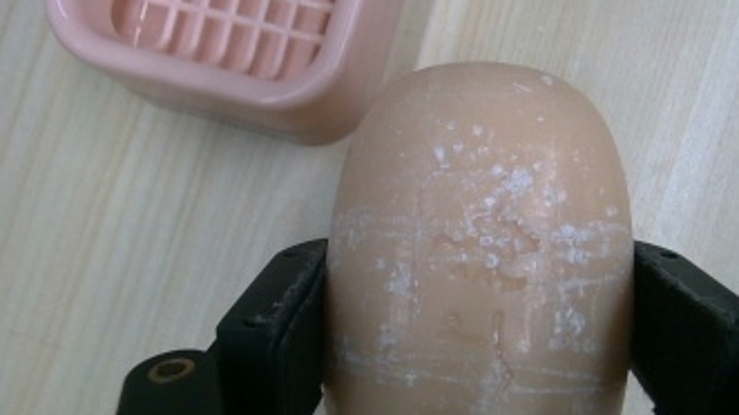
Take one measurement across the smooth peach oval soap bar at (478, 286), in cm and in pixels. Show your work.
Actual size ≈ 5.2 cm
Endpoints: (328, 284), (629, 289)
Size in the image = √((629 − 328)² + (289 − 284)²) = 301 px
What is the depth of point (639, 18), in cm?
15.2
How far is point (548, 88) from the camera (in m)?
0.08
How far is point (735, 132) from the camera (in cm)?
14.9
